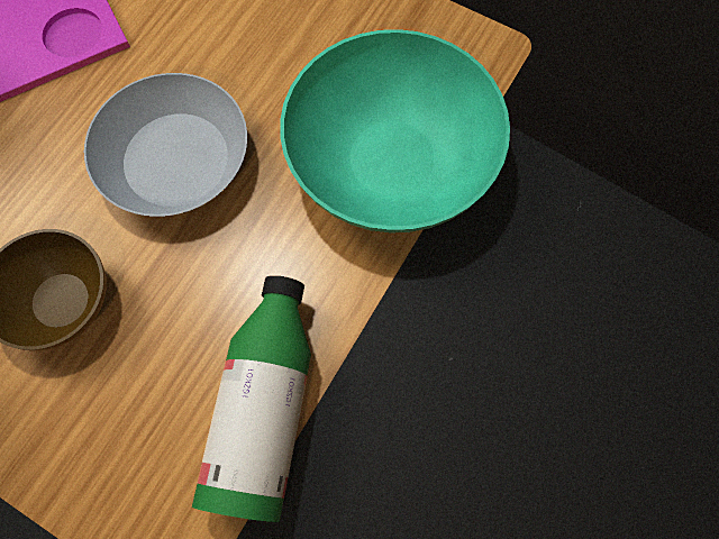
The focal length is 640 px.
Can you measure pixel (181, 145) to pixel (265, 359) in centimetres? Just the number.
22.1

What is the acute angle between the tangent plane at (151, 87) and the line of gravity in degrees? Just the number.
31

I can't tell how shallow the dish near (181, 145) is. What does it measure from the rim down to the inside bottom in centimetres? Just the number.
2.8

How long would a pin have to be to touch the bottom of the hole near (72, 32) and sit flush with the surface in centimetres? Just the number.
0.6

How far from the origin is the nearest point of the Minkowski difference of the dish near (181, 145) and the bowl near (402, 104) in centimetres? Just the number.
3.4

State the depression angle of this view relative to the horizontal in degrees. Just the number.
71

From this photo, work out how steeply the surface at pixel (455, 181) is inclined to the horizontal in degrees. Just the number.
37

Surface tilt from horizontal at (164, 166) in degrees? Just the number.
0

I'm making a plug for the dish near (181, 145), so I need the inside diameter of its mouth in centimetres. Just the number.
12.7

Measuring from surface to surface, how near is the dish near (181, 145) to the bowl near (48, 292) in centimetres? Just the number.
3.5

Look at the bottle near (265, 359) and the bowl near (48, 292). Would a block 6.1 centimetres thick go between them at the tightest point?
yes

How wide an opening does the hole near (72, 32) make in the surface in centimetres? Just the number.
5.4

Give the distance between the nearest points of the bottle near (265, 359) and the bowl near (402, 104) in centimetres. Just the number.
5.5

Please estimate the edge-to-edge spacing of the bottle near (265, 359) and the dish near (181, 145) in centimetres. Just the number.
7.8

